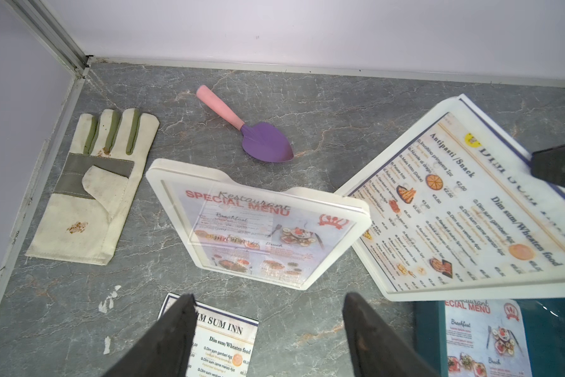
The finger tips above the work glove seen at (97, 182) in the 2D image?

No.

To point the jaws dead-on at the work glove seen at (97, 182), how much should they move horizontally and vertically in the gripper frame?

Left 11.2 inches, down 2.7 inches.

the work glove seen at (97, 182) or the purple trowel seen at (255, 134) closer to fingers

The purple trowel.

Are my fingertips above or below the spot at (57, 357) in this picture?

Above.

